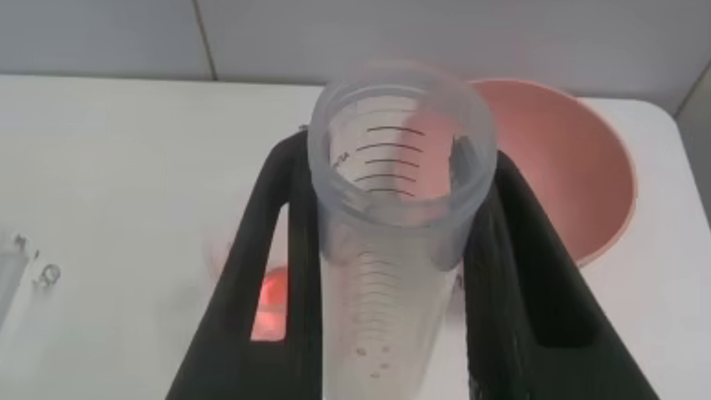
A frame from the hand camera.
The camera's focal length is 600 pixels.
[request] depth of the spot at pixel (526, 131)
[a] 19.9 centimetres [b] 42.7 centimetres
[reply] b
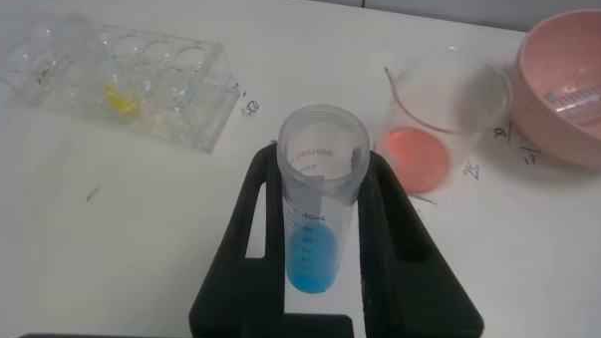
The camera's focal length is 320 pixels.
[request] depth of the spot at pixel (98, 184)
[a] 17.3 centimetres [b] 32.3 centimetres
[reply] b
